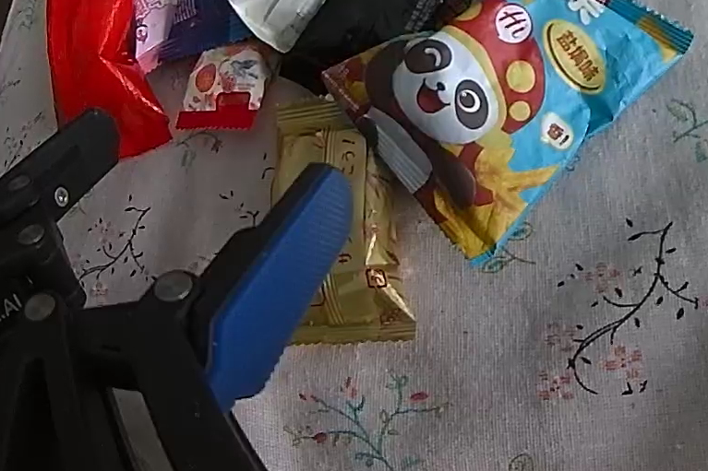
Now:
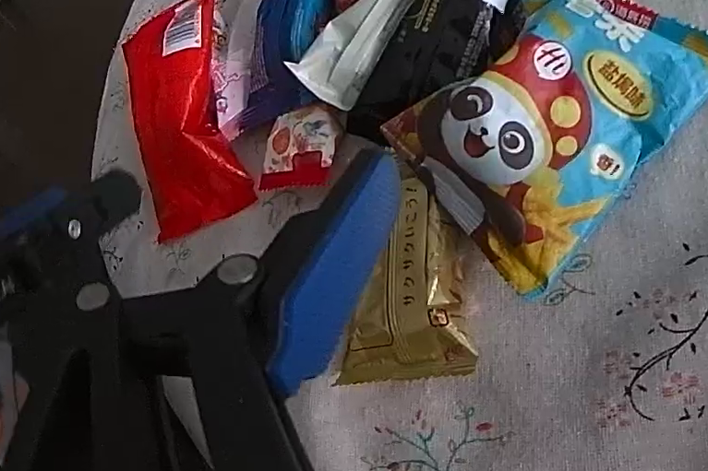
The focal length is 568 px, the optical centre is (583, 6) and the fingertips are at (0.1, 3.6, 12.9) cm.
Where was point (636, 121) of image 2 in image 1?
[586, 94]
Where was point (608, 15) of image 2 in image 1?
out of view
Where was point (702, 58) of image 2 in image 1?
[655, 41]
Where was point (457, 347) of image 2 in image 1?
[395, 310]
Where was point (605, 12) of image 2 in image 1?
out of view
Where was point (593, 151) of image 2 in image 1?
[544, 119]
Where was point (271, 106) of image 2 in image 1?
[196, 40]
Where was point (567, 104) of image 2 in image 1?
[523, 69]
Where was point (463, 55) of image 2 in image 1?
[414, 8]
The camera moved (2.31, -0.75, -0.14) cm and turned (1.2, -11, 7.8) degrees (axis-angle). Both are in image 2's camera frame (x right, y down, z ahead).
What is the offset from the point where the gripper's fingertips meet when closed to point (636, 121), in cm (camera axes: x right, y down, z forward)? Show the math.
Same point in image 1: (586, 94)
Lens distortion: small
With the camera's turn undone = (586, 94) rotated by (-1.2, 11, -7.8) degrees = (710, 99)
Parallax in x = 710 - 636 = 74 px
Pixels from centre = 710 - 583 = 127 px
Depth = (focal length * move right - pixels from centre * move ahead) / parallax = (568 * 2.31 - 127 * (-0.14)) / 74 = (1312.08 - (-17.78)) / 74 = 1329.86 / 74 = 18.0 cm
Right of the camera = (x - centre x) * depth / focal length = (636 - 583) * 18.0 / 568 = 1.7 cm
Down from the camera = (y - centre y) * depth / focal length = (121 - 6) * 18.0 / 568 = 3.6 cm
From the fingertips = (right, down, depth) - fingertips = (1.7, 3.6, 18.0) - (0.1, 3.6, 12.9) = (1.6, 0.0, 5.1) cm
Would closing now pinch that exact spot? no
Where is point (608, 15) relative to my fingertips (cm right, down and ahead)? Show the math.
Same point in image 1: out of view, so can't triangulate
Depth by eye: about 18.9 cm
Right of the camera = (x - centre x) * depth / focal length = (608 - 583) * 18.9 / 568 = 0.8 cm
Down from the camera = (y - centre y) * depth / focal length = (15 - 6) * 18.9 / 568 = 0.3 cm
From the fingertips = (right, down, depth) - fingertips = (0.8, 0.3, 18.9) - (0.1, 3.6, 12.9) = (0.7, -3.3, 6.0) cm
Would closing now pinch that exact spot? no
